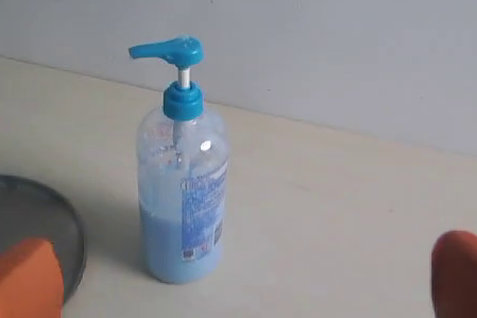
(1) What's the lateral misalignment of the blue bottle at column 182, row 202 relative to the jaws? Use centimeters. Leave out the unit. Count left as positive.
Solution: +5.2
(2) Looking down the gripper's axis, how far ahead of the tips is the blue bottle? Use centimeters. Leave out the unit.
Solution: 32.4
